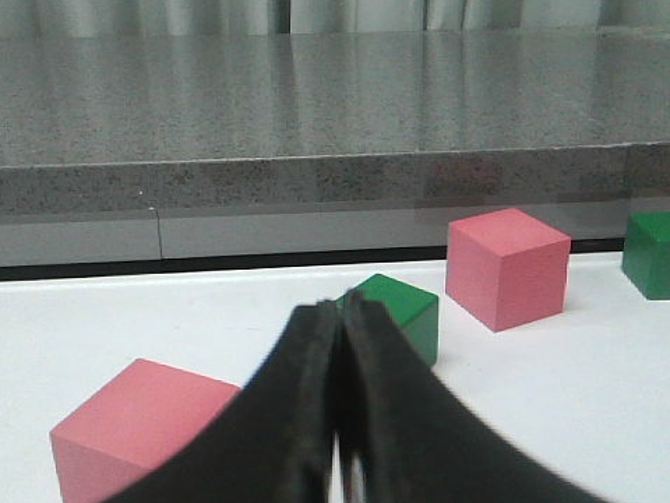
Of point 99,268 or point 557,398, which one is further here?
point 99,268

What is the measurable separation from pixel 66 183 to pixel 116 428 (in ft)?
0.88

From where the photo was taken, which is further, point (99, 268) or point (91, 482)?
point (99, 268)

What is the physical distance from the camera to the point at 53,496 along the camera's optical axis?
35.7 centimetres

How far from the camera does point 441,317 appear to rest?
0.49 meters

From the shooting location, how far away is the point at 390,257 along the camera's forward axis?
0.58 metres

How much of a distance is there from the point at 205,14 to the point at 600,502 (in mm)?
1145

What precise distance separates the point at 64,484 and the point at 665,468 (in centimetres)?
29.4

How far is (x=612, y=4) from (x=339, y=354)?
1234mm

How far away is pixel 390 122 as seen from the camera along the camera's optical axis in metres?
0.60

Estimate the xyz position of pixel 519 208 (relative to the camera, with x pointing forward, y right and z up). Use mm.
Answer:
(554, 150, 35)

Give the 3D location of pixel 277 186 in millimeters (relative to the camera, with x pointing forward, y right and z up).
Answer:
(530, -45, 50)

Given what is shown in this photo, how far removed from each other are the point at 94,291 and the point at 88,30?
70.1 centimetres

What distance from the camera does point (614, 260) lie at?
56.5cm

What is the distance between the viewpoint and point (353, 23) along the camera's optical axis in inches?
44.24

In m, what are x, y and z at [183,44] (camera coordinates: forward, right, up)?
(1.011, -0.228, 0.312)

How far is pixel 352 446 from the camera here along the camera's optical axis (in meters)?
0.10

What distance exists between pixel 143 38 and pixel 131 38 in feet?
0.06

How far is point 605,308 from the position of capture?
19.72 inches

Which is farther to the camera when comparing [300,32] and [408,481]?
[300,32]

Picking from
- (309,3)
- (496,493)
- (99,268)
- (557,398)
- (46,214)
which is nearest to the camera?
(496,493)

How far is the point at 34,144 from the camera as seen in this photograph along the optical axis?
1.845ft

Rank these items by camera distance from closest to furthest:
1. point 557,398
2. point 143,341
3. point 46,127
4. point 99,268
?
point 557,398, point 143,341, point 99,268, point 46,127
